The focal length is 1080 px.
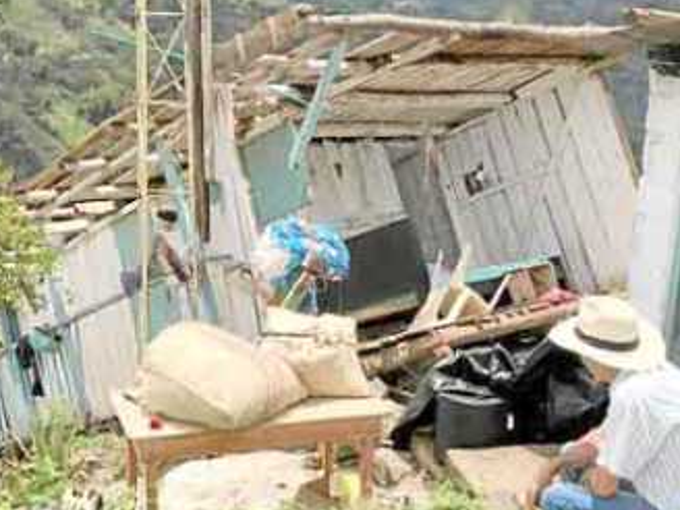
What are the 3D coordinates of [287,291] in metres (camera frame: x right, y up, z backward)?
(-0.42, -0.29, -8.54)

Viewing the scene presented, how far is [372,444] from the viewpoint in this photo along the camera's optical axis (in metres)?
6.32

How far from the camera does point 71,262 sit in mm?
13892

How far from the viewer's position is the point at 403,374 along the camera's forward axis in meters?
9.03

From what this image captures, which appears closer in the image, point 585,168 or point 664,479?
point 664,479

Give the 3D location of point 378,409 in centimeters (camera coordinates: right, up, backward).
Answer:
(22, -89, -627)

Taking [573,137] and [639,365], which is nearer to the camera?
[639,365]

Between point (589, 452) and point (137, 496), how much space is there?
2.94 metres

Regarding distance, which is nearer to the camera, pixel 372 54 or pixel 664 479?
pixel 664 479

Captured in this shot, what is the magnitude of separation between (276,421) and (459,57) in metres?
4.48

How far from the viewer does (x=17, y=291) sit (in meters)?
11.5

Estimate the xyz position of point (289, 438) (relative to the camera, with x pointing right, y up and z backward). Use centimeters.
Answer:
(-29, -102, -602)

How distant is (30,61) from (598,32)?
233ft

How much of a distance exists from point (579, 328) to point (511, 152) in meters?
7.05

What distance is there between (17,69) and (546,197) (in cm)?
6756

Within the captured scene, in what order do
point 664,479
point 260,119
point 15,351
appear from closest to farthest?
point 664,479
point 260,119
point 15,351

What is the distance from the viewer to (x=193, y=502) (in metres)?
7.25

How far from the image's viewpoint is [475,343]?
8653 mm

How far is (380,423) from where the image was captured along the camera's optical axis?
20.6ft

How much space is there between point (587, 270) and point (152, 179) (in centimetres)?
505

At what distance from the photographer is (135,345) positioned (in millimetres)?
12751

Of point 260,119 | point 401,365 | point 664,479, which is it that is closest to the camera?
point 664,479

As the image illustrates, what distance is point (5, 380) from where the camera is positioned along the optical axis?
16.0 m
